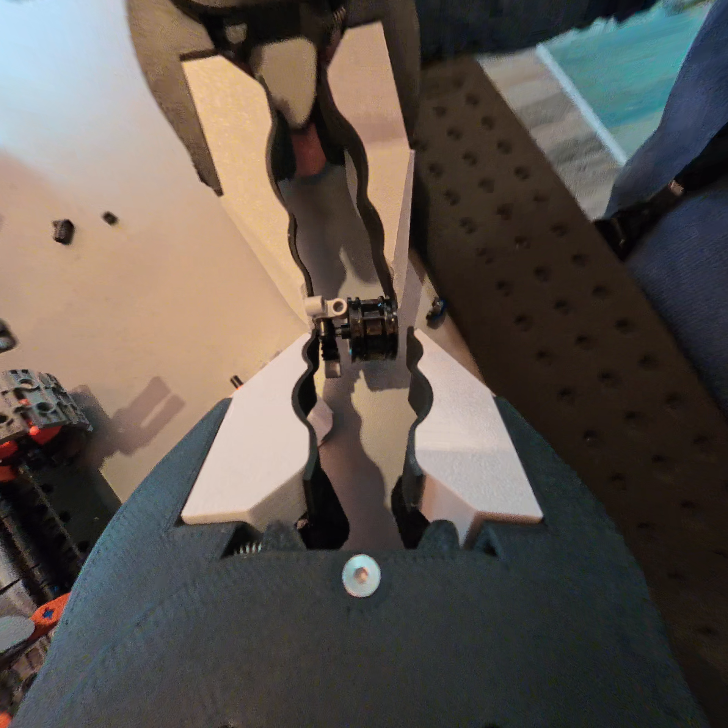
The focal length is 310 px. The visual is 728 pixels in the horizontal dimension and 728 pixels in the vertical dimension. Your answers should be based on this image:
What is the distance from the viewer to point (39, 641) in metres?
0.104

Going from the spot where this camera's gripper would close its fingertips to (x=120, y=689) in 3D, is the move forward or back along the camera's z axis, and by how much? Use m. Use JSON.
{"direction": "back", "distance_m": 0.113}

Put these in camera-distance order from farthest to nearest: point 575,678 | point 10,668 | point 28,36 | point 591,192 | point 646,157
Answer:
point 591,192
point 28,36
point 646,157
point 10,668
point 575,678

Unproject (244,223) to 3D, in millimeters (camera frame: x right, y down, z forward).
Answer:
(-47, -55, 120)

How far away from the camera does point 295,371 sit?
104 mm

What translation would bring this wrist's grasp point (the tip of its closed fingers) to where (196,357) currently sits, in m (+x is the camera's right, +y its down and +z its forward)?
(-0.101, 0.012, 0.033)

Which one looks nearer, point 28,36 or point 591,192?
point 28,36

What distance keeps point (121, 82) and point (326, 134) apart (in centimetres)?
22.5

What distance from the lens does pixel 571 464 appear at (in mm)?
147

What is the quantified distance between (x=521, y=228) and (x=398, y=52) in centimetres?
10.9

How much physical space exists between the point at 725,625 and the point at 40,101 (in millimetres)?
523

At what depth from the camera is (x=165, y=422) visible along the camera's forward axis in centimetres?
17.6

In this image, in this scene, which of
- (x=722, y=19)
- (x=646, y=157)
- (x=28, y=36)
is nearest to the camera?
(x=722, y=19)

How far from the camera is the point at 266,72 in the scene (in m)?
0.122

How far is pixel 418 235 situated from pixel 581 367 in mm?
117

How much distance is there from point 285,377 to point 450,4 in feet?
0.808

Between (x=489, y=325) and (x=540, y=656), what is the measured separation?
0.146 m

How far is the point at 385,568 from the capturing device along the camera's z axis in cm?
5.0

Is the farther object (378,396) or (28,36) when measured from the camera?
(28,36)

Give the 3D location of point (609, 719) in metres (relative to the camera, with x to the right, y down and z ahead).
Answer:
(0.029, 0.043, 0.036)

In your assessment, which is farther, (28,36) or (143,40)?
(28,36)

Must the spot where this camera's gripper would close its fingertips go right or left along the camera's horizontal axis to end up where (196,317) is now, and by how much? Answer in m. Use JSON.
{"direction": "left", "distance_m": 0.105}

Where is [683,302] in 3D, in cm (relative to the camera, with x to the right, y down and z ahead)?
(16.0, -3.1, 15.3)

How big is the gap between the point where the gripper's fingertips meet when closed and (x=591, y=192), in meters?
1.841

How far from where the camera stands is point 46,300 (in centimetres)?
19.6

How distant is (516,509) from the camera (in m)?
0.062

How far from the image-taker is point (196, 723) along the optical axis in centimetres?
3.6
